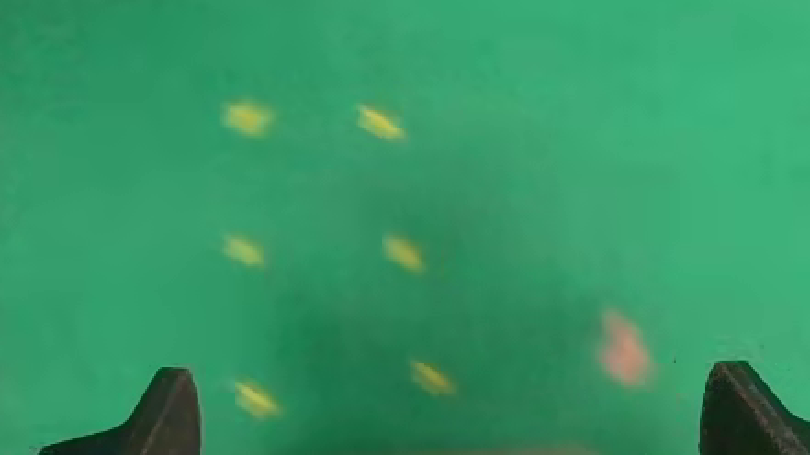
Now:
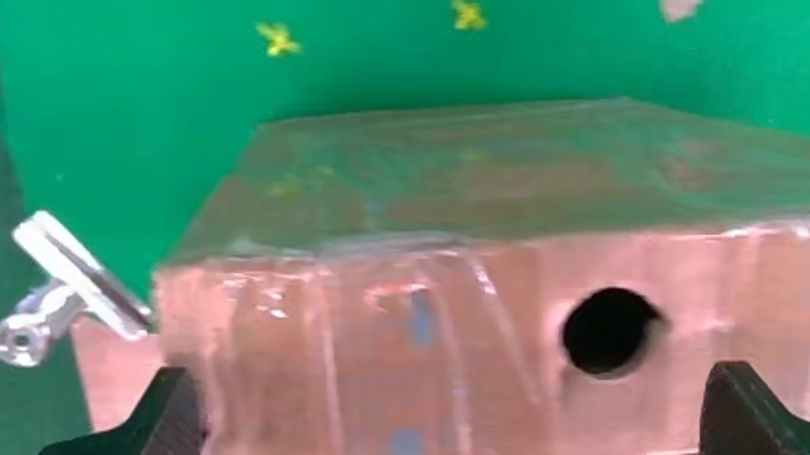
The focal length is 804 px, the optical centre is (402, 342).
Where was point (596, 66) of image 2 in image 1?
[549, 422]
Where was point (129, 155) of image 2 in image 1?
out of view
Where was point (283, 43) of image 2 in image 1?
[260, 402]
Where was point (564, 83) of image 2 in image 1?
[522, 437]
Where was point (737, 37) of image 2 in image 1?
[675, 396]
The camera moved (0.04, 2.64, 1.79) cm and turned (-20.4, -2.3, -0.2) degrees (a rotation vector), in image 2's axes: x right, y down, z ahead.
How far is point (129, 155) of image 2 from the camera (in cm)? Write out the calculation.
In image 1: out of view, so can't triangulate
Depth ≈ 38.1 cm
